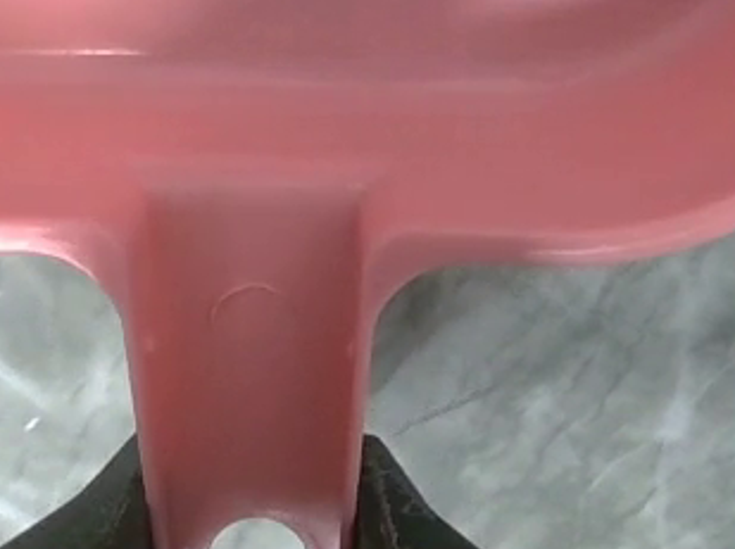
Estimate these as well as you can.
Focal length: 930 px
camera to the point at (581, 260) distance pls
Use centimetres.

9.4 cm.

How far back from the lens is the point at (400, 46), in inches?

4.5 in.

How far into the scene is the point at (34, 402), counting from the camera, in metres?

0.158 m.

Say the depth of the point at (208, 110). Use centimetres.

10.7 cm.

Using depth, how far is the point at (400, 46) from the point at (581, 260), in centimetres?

3.6 cm.

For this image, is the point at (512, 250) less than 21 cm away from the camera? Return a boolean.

True

